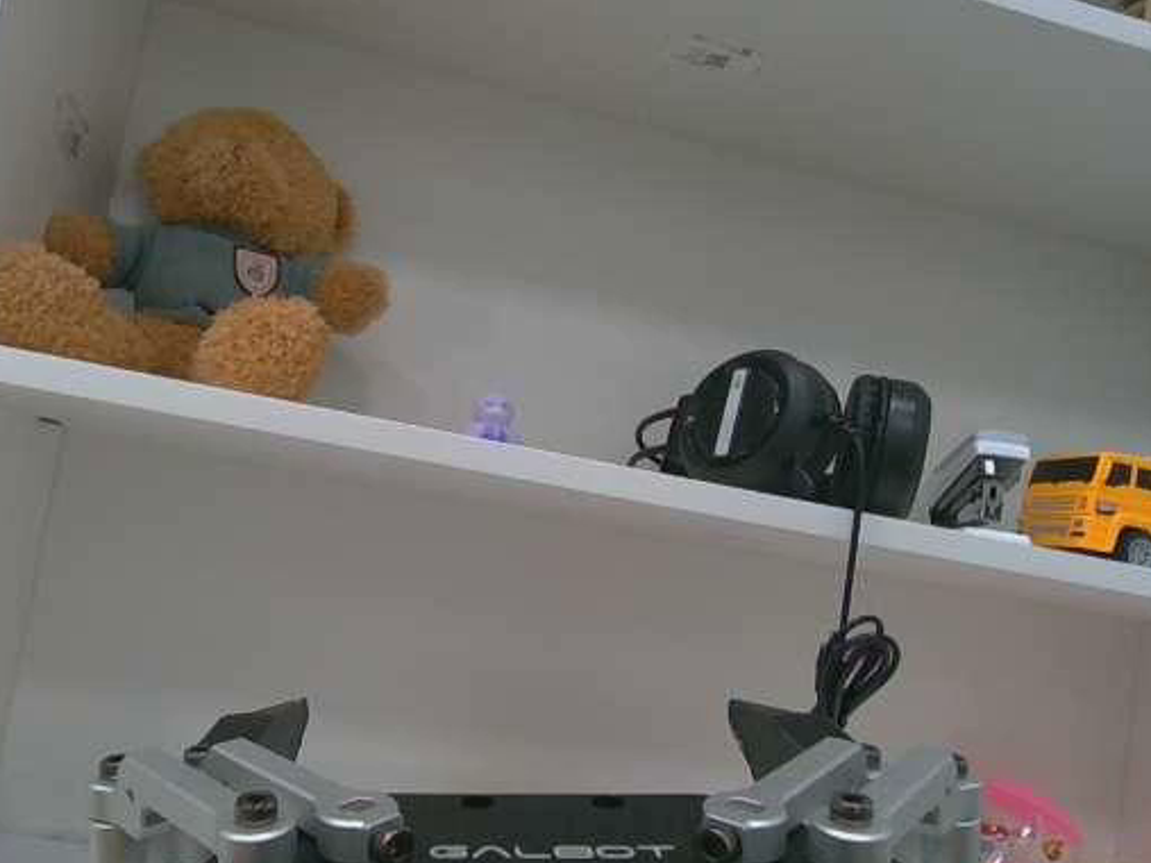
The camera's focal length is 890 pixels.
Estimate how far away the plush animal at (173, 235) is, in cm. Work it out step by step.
True span ≈ 21.4 cm
Endpoints: (58, 213), (385, 276)
Span in the image = √((385 − 58)² + (276 − 213)²) = 333 px
Depth = focal length × true span ÷ span in the image = 890 × 21.4 ÷ 333 = 57.2 cm
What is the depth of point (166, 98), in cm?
68.5
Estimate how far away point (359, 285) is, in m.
0.611
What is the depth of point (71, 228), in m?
0.563
